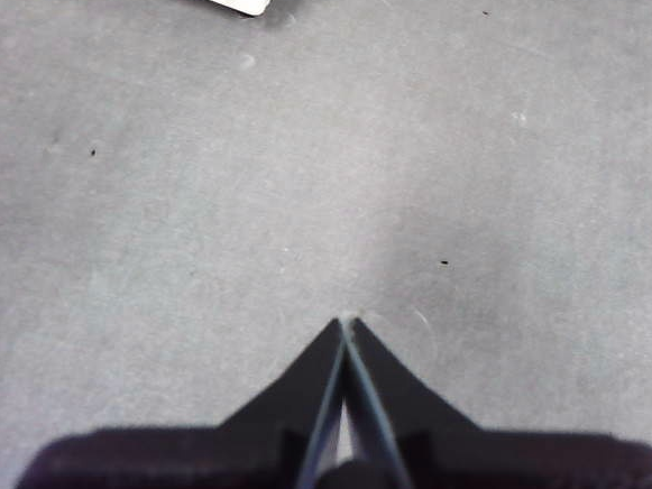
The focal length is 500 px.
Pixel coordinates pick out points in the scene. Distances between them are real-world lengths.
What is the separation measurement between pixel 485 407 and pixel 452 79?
259 mm

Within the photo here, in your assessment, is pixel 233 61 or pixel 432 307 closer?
pixel 432 307

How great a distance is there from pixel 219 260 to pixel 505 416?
0.693 feet

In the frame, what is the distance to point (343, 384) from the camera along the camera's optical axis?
11.4 cm

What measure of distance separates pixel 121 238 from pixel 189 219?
0.137 ft

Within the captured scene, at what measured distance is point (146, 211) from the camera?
1.085 ft

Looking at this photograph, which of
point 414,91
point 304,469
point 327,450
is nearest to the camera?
point 304,469

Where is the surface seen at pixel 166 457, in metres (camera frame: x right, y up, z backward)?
(-0.017, -0.022, -0.054)

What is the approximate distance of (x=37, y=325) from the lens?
0.297 metres

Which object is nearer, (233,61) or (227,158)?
(227,158)

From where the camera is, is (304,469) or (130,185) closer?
(304,469)

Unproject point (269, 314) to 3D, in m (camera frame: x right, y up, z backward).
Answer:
(-0.035, -0.044, -0.323)

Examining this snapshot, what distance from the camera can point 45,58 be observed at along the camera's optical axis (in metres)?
0.353

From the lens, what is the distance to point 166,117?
356 mm

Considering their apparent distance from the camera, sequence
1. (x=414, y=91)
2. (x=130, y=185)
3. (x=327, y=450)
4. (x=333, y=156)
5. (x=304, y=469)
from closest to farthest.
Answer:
(x=304, y=469) → (x=327, y=450) → (x=130, y=185) → (x=333, y=156) → (x=414, y=91)

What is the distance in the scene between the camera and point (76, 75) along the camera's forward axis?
0.353m

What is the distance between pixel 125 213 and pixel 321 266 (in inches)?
5.10

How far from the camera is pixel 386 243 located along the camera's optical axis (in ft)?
1.163

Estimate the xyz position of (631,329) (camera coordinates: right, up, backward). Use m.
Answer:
(0.225, -0.062, -0.366)

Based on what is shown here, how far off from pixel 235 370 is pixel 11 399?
0.386 feet

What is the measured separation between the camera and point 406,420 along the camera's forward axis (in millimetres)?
81

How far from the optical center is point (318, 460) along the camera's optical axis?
0.087 meters

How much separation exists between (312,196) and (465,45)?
20.4 cm
